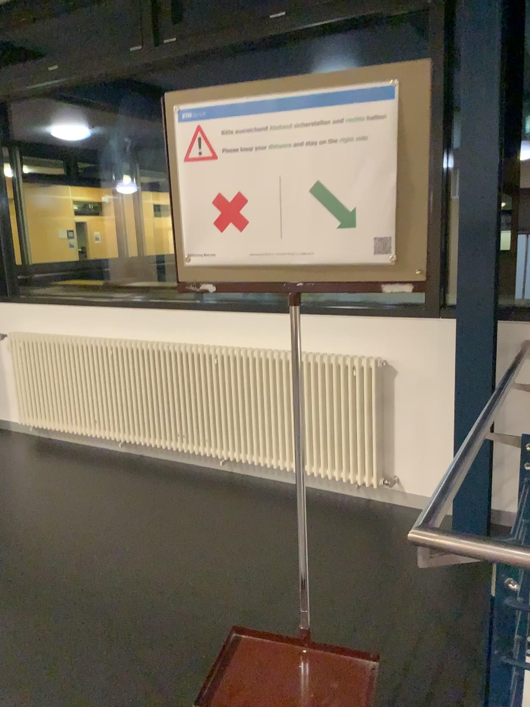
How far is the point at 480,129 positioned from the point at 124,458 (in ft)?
9.93

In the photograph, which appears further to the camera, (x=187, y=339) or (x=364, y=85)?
(x=187, y=339)

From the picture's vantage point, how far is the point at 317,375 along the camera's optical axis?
3.35 m

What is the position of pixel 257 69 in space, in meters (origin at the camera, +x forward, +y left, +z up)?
(3.30, 0.04, 1.55)

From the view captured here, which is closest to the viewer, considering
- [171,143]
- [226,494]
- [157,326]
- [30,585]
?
[171,143]

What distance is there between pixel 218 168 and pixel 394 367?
2309 mm

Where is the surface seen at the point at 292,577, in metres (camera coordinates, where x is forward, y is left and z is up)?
(2.64, -0.13, -1.04)

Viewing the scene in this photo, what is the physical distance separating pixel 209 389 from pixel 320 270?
273cm

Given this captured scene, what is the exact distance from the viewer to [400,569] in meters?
2.66

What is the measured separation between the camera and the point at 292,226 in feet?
3.57

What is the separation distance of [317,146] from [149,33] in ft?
9.97

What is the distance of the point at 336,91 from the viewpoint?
3.34ft

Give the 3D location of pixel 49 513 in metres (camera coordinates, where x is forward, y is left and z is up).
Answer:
(3.33, 1.21, -0.95)

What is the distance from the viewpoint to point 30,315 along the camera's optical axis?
453cm

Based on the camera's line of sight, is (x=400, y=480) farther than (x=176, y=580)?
Yes

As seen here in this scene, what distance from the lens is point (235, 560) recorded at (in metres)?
2.79

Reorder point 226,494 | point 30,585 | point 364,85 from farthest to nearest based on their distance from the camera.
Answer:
point 226,494 > point 30,585 > point 364,85

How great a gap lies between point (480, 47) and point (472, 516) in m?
2.18

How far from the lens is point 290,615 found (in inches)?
94.3

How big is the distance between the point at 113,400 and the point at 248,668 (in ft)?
10.4

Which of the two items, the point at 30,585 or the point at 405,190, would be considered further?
the point at 30,585

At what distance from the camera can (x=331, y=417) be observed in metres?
3.38

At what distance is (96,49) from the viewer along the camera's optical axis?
385cm
